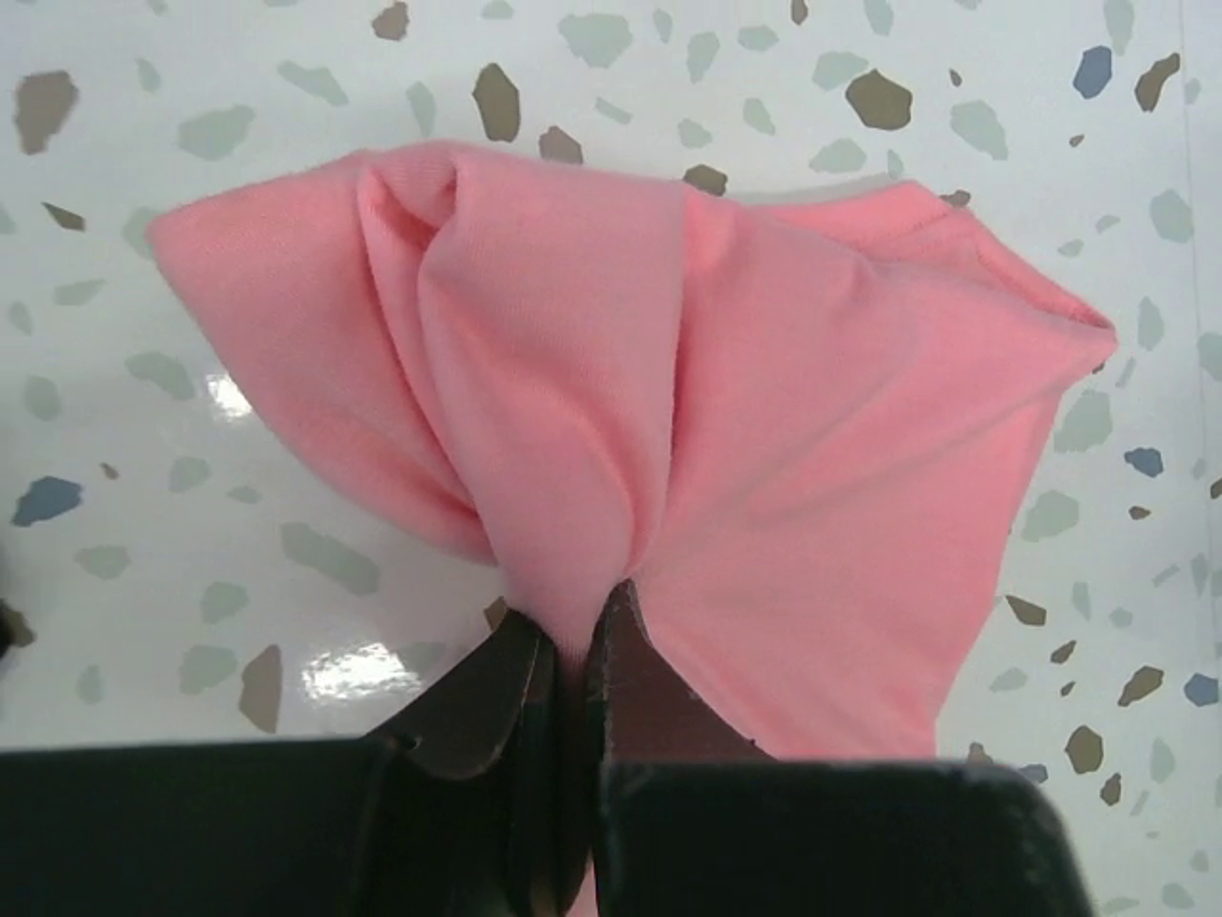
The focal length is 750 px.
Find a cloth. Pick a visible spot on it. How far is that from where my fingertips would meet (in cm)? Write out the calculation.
Where the fingertips would meet: pixel (582, 588), depth ≈ 14.8 cm
Cloth: pixel (770, 478), depth ≈ 19.8 cm
Forward = object depth - fingertip depth = 19.8 - 14.8 = 5.0 cm
Right of the fingertips ≈ 4.7 cm
Down from the fingertips ≈ -2.1 cm
Straight-line distance = √(forward² + right² + down²) = √(5.0² + 4.7² + (-2.1)²) = 7.2 cm
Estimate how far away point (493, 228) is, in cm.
16.5
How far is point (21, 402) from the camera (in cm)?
19.9
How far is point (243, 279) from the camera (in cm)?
17.7
